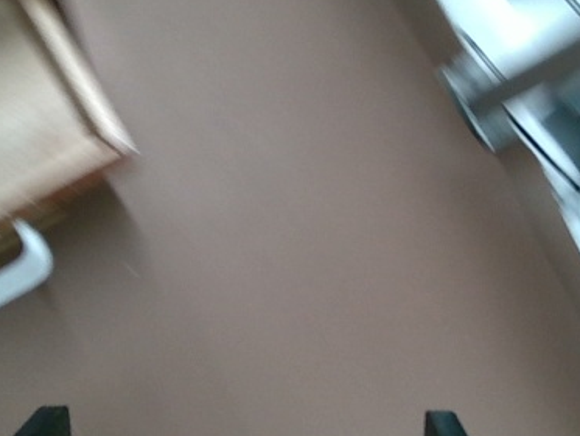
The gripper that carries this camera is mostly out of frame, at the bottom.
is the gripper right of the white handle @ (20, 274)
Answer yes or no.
Yes.
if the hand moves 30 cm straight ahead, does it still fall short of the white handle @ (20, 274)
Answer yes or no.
No.
